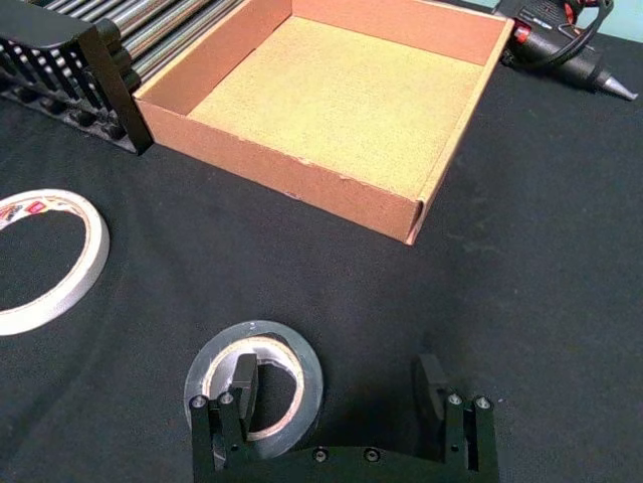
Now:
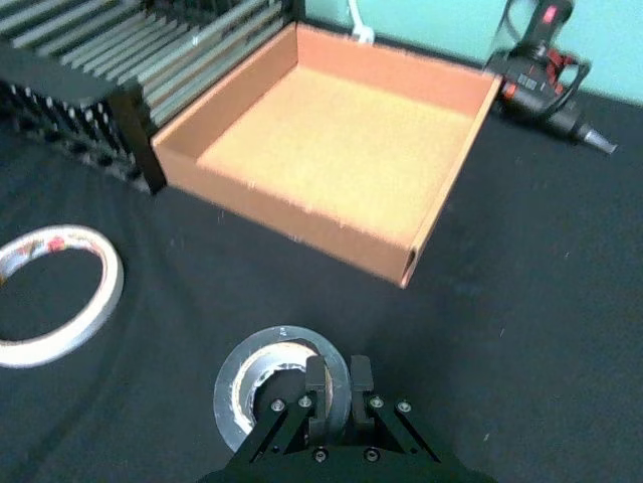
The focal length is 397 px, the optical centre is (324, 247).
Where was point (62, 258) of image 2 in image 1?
[43, 223]
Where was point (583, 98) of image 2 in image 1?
[603, 41]
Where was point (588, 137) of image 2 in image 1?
[607, 84]
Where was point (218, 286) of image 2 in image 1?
[210, 248]
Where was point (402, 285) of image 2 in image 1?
[408, 241]
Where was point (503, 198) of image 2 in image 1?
[516, 151]
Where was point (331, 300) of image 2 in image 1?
[331, 260]
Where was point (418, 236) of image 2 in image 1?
[425, 189]
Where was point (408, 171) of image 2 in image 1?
[412, 124]
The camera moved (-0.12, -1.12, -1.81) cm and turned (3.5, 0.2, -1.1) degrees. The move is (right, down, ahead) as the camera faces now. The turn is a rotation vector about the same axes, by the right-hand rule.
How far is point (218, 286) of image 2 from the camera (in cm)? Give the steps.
In image 1: (210, 248)
Lens distortion: small
Corrected for the turn = (210, 248) rotated by (-3.5, -0.2, 1.1) degrees = (208, 270)
Disparity in y = 270 - 286 = -16 px
Pixels from centre = 270 - 247 = 23 px
Depth = (focal length × move down - pixels from centre × move ahead) / disparity = (397 × (-1.12) - 23 × (-1.81)) / (-16) = (-444.64 - (-41.63)) / (-16) = -403.01 / (-16) = 25.2 cm
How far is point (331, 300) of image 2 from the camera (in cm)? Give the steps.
In image 1: (331, 260)
Lens distortion: small
Corrected for the turn = (331, 260) rotated by (-3.5, -0.2, 1.1) degrees = (329, 284)
Disparity in y = 284 - 300 = -16 px
Pixels from centre = 284 - 247 = 37 px
Depth = (focal length × move down - pixels from centre × move ahead) / disparity = (397 × (-1.12) - 37 × (-1.81)) / (-16) = (-444.64 - (-66.97)) / (-16) = -377.67 / (-16) = 23.6 cm
